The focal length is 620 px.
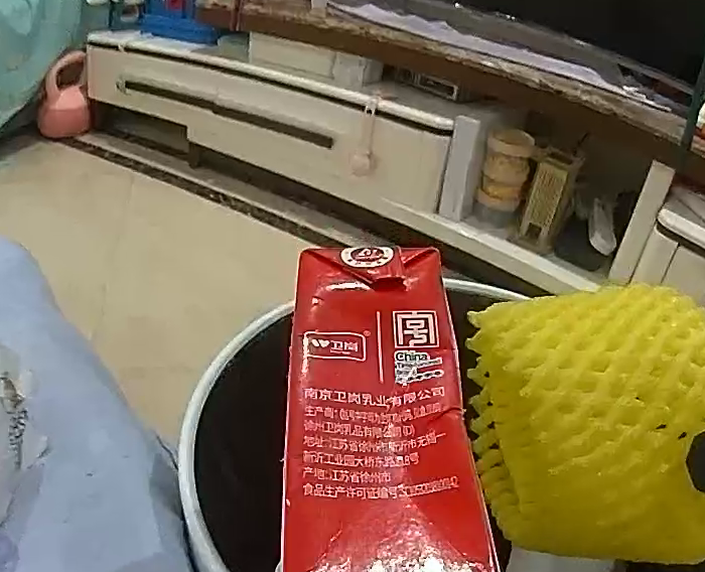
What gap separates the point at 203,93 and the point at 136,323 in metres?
0.629

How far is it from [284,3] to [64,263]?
2.365 ft

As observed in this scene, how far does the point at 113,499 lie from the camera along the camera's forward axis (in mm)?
183

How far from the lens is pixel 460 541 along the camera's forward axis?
7.9cm

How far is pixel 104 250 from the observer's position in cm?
120.1

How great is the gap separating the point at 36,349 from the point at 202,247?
1.004m

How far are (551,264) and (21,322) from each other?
1.003 meters

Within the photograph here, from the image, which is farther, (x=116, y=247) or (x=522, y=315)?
(x=116, y=247)

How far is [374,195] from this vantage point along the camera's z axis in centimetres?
124.3

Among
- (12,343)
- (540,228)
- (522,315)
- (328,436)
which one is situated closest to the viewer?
(328,436)

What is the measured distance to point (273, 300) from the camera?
1.107 metres

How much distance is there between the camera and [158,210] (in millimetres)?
1339

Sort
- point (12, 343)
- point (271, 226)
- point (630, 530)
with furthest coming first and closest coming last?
point (271, 226)
point (12, 343)
point (630, 530)

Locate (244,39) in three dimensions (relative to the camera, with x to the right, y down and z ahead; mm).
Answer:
(-254, -589, 1373)

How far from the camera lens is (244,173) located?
4.708 ft

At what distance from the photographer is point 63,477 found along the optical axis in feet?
0.617

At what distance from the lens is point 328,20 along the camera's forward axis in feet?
3.932

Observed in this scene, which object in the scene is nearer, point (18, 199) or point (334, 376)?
point (334, 376)

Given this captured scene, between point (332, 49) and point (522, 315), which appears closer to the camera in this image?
point (522, 315)

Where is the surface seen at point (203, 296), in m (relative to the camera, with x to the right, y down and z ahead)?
(-0.265, 0.013, 1.098)

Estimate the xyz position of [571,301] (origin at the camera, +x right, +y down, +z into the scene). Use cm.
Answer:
(6.0, 0.3, 16.6)

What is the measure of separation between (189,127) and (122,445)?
4.485 feet

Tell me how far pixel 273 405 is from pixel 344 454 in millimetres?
153
